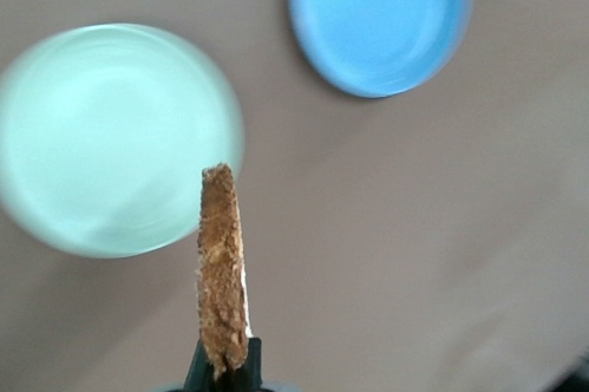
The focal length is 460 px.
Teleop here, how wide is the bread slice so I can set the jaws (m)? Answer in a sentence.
The bread slice has a width of 0.015 m.
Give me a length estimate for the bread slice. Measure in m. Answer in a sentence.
The estimated length of the bread slice is 0.072 m.
